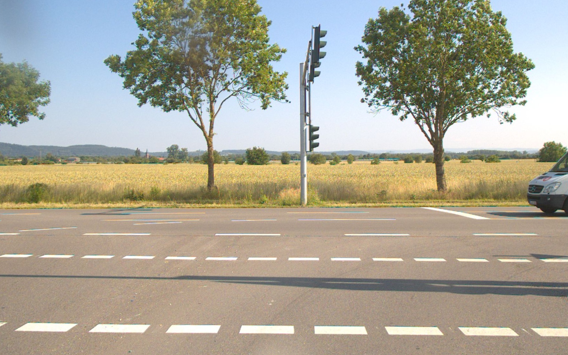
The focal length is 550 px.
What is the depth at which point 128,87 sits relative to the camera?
31.5 m

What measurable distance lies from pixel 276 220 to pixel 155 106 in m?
21.1

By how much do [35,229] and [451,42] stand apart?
932 inches

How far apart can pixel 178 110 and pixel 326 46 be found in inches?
808

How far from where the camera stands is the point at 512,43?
105ft

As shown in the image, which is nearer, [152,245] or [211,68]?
[152,245]

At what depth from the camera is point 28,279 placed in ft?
24.8

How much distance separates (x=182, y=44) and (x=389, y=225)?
808 inches

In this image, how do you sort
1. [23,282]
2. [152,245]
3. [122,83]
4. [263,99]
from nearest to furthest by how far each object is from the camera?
[23,282]
[152,245]
[122,83]
[263,99]

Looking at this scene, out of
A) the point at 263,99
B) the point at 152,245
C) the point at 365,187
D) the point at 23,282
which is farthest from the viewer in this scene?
the point at 365,187

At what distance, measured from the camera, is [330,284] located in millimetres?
7176

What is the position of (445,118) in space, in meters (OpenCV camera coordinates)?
(9.75, -3.41, 33.16)

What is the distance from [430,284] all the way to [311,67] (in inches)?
621

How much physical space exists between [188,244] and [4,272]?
362 cm

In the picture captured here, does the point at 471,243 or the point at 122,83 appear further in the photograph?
the point at 122,83

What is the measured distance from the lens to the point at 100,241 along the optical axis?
37.9 feet

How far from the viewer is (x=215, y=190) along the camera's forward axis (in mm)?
33395

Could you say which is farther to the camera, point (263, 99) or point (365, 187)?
point (365, 187)

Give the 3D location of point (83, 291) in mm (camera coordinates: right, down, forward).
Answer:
(-2461, 1334, 6902)

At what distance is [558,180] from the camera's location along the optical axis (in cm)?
1775

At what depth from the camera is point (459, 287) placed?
6956 mm

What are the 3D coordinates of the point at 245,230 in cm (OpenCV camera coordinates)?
(-96, 124, 1371)

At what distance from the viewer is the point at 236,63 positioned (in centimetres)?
3501
